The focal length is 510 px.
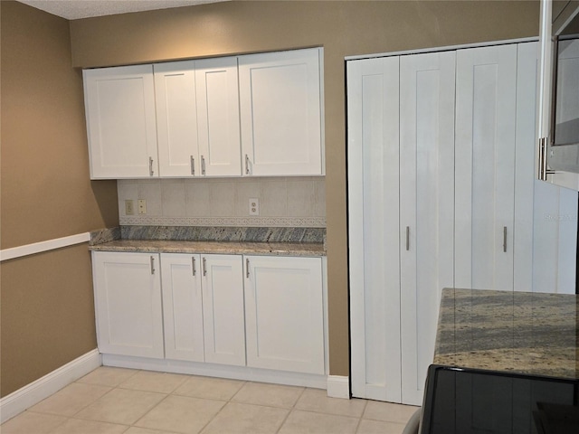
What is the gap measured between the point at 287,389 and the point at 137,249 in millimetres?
1346

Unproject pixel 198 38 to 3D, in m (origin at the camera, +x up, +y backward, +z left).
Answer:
(1.09, -3.13, 0.56)

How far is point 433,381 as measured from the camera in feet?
3.76

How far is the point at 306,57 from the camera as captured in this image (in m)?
2.99

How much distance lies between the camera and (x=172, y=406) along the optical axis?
3.01 m

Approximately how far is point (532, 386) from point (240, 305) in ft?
7.66

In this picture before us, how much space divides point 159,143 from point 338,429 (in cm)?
207

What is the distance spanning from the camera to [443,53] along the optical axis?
2.69m

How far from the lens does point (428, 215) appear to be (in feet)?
9.20

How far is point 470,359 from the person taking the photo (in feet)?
4.12

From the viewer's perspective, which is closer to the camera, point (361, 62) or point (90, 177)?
point (361, 62)

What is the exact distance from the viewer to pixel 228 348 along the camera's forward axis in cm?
332

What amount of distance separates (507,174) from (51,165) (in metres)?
2.70

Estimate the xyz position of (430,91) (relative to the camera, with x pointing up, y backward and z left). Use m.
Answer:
(0.67, -2.73, -0.75)

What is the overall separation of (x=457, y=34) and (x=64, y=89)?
2450mm

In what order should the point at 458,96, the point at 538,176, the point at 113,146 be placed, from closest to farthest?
the point at 538,176, the point at 458,96, the point at 113,146

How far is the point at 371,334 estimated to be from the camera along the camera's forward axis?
297cm

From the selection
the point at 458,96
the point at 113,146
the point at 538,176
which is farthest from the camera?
the point at 113,146

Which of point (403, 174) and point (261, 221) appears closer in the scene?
point (403, 174)

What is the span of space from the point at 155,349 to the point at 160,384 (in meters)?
0.26

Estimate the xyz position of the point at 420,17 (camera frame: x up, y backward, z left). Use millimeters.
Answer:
(1053, -2705, -690)

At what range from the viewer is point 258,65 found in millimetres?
3090

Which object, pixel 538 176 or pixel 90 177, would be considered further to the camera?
pixel 90 177
